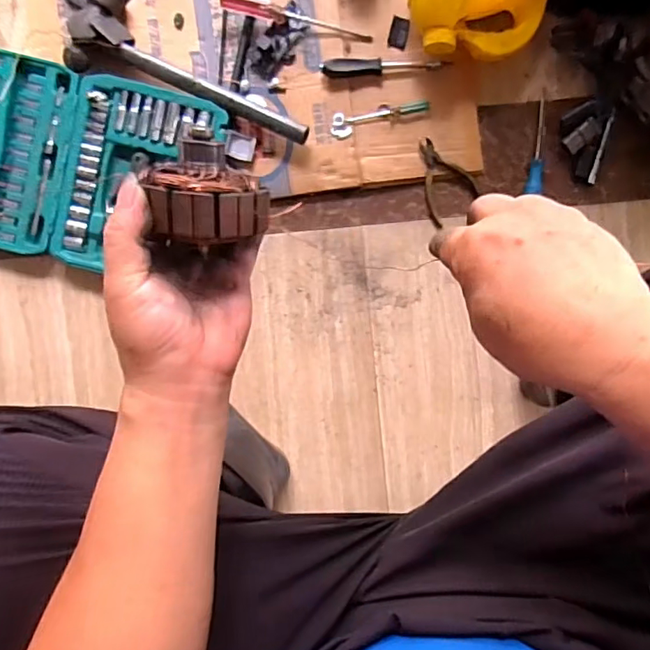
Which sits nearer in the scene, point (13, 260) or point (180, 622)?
point (180, 622)

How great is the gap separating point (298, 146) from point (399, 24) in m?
0.213

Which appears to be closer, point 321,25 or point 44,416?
point 44,416

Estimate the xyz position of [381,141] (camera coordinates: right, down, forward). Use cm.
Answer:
(8.3, -25.0, 71.7)

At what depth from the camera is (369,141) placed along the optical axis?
71.6 centimetres

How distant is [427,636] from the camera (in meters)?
0.329

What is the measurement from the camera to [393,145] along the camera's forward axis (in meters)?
0.717

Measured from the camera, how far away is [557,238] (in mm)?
227

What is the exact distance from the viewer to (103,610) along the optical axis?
285 millimetres

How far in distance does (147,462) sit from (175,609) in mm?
84

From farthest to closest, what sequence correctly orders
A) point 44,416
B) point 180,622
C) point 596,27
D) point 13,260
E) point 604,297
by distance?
point 13,260, point 596,27, point 44,416, point 180,622, point 604,297

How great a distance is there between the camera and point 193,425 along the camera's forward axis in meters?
0.314

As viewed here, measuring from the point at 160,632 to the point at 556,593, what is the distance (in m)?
0.259

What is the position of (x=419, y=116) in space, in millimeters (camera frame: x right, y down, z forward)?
(134, -285, 712)

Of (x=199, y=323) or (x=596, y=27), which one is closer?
(x=199, y=323)

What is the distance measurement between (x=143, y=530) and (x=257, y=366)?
46.5 centimetres

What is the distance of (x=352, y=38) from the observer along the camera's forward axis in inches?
28.23

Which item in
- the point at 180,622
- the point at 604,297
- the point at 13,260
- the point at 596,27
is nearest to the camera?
the point at 604,297

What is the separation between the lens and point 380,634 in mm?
337

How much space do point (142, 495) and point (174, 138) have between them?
1.830 feet

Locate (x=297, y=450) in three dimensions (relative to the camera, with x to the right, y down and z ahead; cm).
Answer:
(-3.4, 18.0, 74.7)

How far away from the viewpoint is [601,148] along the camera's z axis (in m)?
0.700

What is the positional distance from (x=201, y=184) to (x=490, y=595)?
13.11 inches
